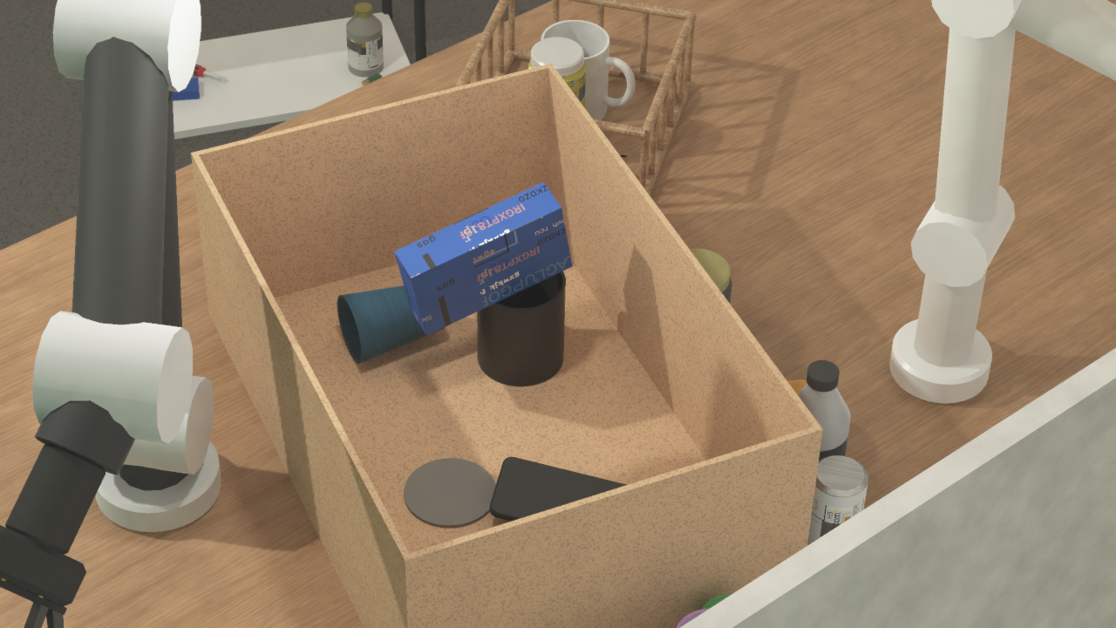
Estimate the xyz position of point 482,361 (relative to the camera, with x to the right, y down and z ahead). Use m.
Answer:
(-0.079, 0.050, 2.432)

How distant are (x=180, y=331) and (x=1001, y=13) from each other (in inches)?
31.25

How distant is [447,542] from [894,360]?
0.659 m

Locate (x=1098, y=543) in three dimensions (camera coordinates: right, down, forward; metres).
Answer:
(0.405, 0.172, 1.741)

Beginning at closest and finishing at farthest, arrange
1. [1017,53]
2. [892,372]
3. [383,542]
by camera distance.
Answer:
[383,542]
[892,372]
[1017,53]

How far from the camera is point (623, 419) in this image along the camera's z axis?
7.847ft

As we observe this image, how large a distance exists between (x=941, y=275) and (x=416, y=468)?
56.0 centimetres

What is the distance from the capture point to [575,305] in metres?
2.520

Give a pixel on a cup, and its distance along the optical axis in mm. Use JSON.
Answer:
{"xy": [377, 322], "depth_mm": 2405}

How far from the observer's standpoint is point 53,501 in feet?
5.996

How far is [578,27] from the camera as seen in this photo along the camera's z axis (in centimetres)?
275.5

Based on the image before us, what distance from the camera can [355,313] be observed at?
7.870ft

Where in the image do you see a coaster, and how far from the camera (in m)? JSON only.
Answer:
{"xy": [449, 493], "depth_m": 2.304}

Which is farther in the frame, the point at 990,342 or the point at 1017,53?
the point at 1017,53

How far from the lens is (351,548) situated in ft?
7.020

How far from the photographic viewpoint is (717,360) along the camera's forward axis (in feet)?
7.388

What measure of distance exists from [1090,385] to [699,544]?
59.2 cm

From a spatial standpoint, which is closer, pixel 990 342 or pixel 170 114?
pixel 170 114

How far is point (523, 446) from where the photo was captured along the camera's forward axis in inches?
92.93
